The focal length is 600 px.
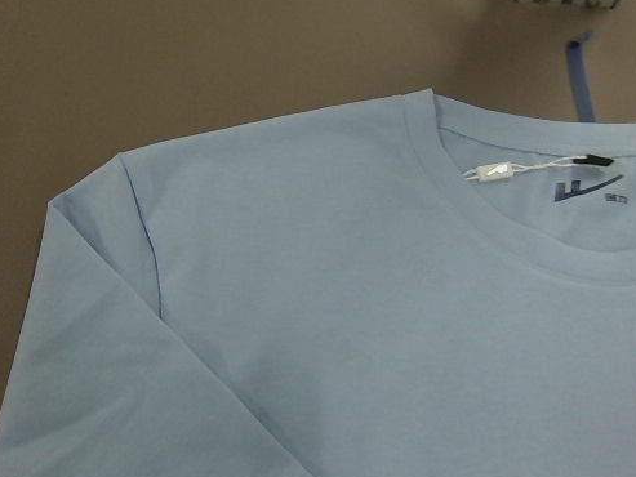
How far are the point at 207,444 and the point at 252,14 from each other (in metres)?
0.240

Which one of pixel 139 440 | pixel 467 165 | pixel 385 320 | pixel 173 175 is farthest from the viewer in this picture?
pixel 467 165

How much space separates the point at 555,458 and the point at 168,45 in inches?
11.06

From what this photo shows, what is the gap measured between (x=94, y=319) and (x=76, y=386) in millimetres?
29

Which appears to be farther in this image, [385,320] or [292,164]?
[292,164]

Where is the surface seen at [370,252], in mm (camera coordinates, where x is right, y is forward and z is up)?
(25, 280, -6)

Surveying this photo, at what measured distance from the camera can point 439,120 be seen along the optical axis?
12.72 inches

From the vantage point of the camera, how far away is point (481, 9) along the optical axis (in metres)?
0.366

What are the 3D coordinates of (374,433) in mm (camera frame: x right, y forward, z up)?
(23, 239, -79)

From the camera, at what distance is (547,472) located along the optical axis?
237 mm

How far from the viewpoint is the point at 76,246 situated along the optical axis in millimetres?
269

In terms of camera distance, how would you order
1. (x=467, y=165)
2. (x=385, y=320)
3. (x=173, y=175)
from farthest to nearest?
(x=467, y=165) → (x=173, y=175) → (x=385, y=320)

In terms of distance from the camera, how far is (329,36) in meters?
0.347

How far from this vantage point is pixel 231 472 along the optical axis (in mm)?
228

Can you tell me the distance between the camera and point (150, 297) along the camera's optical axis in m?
0.260

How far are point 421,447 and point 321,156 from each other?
0.484 feet

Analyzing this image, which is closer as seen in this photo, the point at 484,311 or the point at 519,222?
the point at 484,311

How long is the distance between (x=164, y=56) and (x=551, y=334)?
24.4 centimetres

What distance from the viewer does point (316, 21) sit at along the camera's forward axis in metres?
0.352

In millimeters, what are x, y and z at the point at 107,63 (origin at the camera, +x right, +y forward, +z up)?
(-112, 325, 93)

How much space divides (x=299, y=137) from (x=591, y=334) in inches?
6.61

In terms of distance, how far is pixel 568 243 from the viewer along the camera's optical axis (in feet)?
0.954

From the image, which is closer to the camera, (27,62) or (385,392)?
(385,392)
